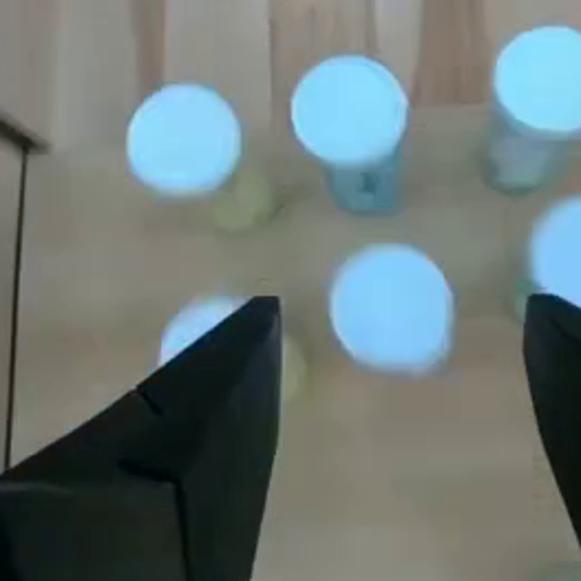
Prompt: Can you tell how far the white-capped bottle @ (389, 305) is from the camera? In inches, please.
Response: Around 6.1 inches.

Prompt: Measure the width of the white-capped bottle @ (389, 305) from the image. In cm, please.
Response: Roughly 2.7 centimetres.

